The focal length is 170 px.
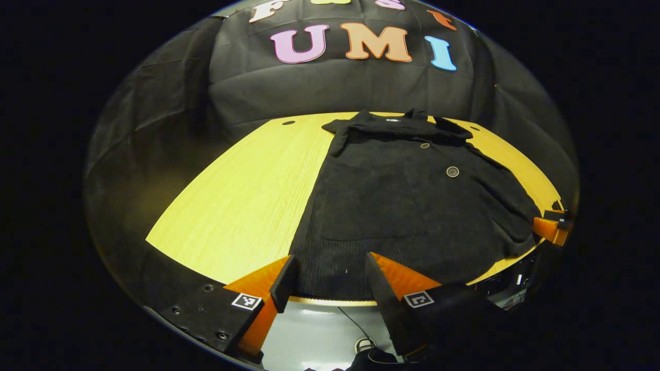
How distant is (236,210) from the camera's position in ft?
0.688

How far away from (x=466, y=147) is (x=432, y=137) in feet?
0.329

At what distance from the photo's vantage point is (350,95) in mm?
654

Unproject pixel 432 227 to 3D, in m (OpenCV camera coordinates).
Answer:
(0.118, 0.054, 0.156)

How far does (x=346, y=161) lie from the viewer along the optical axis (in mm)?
290

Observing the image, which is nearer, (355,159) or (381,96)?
(355,159)

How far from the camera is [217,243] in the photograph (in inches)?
6.35

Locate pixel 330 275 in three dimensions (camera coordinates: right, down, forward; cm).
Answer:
(0.1, 9.3, 12.9)

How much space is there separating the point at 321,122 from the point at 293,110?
11.79 inches

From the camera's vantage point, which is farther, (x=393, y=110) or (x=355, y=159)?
(x=393, y=110)

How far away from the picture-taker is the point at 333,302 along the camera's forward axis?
107 mm

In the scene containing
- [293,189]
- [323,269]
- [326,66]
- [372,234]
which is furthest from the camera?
[326,66]

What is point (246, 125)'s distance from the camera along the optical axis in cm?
77.9

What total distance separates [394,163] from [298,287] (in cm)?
25.8

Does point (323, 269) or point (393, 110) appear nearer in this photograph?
point (323, 269)

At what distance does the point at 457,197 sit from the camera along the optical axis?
0.183m

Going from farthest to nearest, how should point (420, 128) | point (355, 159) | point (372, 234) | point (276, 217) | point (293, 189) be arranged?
point (420, 128)
point (355, 159)
point (293, 189)
point (276, 217)
point (372, 234)

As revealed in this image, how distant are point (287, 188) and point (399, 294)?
21.4cm

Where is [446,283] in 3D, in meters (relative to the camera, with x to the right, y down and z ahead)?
(0.108, 0.102, 0.097)

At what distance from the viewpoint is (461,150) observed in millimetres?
286

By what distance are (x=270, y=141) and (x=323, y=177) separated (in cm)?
26.3

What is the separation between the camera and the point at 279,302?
80mm

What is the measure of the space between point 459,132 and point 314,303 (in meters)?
0.469
